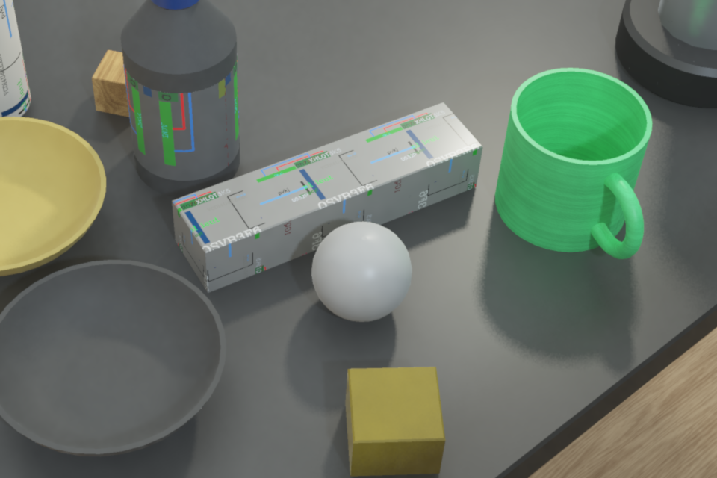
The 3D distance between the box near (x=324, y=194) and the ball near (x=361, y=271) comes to 7.4 centimetres.
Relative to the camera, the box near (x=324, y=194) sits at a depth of 75.6 centimetres.
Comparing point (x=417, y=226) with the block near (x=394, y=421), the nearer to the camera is the block near (x=394, y=421).
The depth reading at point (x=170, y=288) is 72.0 centimetres.
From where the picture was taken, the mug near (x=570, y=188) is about 74.4 centimetres away.
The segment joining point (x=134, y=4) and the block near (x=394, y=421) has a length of 41.4 centimetres.
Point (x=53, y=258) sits 73.2 centimetres from the camera.
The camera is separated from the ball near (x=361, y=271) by 70.1 centimetres.
